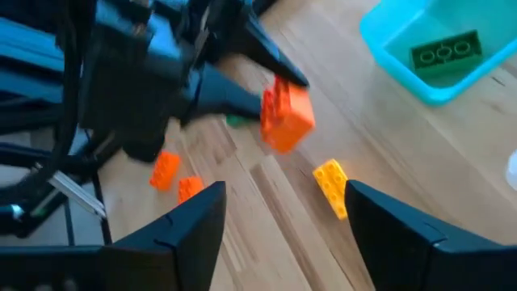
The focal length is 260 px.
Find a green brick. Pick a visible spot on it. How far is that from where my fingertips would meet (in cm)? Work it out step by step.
Where the fingertips would meet: pixel (289, 191), depth: about 10.9 cm
Green brick: pixel (451, 55), depth: about 29.0 cm
Ahead = object depth - fingertip depth = 29.0 - 10.9 = 18.1 cm
Right of the fingertips: about 19.9 cm
Down from the fingertips: about -12.1 cm
Total distance = sqrt(ahead^2 + right^2 + down^2) = sqrt(18.1^2 + 19.9^2 + (-12.1)^2) = 29.5 cm
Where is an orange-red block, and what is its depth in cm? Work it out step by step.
Location: (191, 184)
Opposite edges: (178, 193), (200, 179)
Span in the image = sqrt((200 - 178)^2 + (193 - 179)^2) = 26 px
True span: about 4.0 cm
Depth = focal length * true span / span in the image = 260 * 4.0 / 26 = 40.0 cm
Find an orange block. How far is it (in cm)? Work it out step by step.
Location: (167, 162)
Opposite edges: (157, 189), (171, 152)
Span in the image = sqrt((171 - 157)^2 + (189 - 152)^2) = 40 px
True span: about 6.7 cm
Depth = focal length * true span / span in the image = 260 * 6.7 / 40 = 43.5 cm
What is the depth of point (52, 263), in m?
0.036
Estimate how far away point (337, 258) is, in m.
0.307
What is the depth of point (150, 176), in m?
0.485
